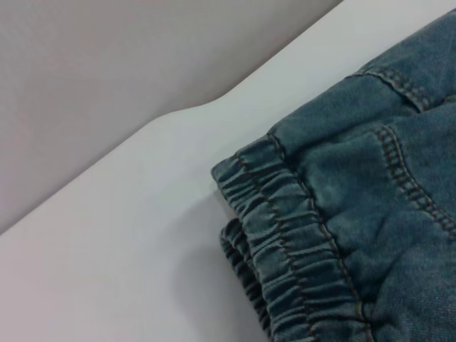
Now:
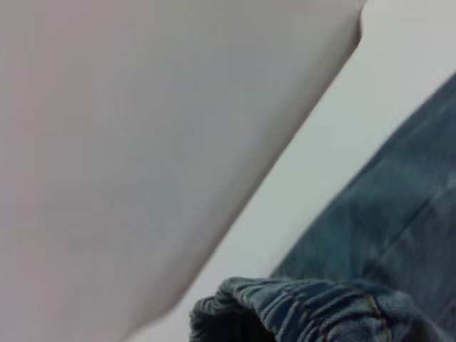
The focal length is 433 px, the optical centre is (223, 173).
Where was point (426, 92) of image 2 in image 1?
out of view
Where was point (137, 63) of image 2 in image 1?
out of view
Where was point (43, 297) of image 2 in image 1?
[93, 35]
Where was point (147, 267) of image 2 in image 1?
[199, 64]
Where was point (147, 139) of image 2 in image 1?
out of view
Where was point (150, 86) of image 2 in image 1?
out of view
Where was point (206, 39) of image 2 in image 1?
out of view
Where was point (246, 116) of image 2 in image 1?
out of view
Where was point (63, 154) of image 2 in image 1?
out of view
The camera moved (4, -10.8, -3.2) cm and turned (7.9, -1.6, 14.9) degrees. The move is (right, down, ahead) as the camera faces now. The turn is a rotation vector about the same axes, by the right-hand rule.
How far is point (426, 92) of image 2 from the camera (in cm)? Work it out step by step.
In image 1: out of view, so can't triangulate
Depth by eye ≈ 38.5 cm
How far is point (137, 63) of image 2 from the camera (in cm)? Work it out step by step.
In image 1: out of view, so can't triangulate
Depth by eye ≈ 28.6 cm
